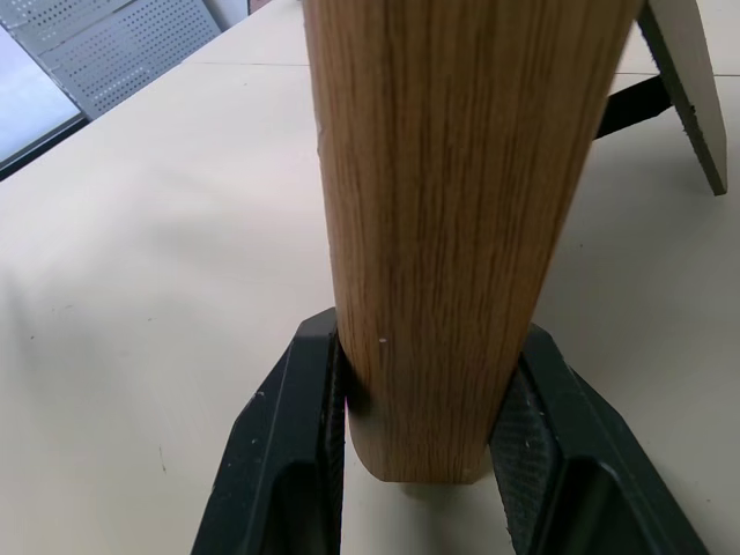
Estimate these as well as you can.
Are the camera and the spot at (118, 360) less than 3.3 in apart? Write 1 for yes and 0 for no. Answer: 0
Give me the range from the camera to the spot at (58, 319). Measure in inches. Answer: 9 in.
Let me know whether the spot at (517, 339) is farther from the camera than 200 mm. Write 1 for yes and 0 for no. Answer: 0
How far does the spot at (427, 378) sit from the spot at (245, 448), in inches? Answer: 1 in.
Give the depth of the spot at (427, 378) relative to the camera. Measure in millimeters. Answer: 69 mm.
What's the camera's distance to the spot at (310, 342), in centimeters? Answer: 7 cm.
